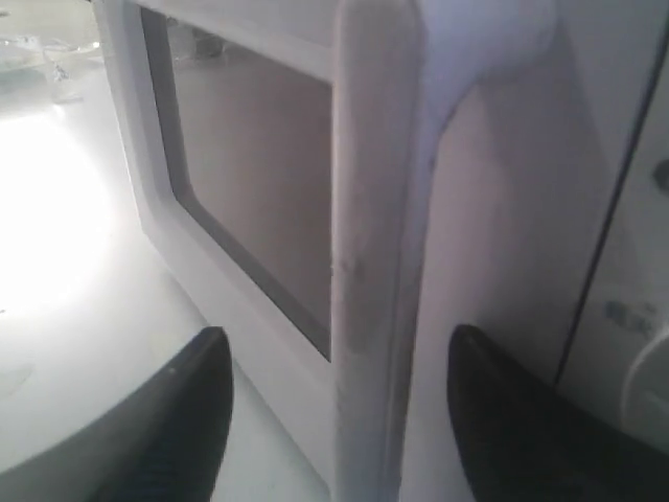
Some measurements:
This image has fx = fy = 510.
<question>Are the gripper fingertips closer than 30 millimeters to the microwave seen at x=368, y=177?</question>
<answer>nope</answer>
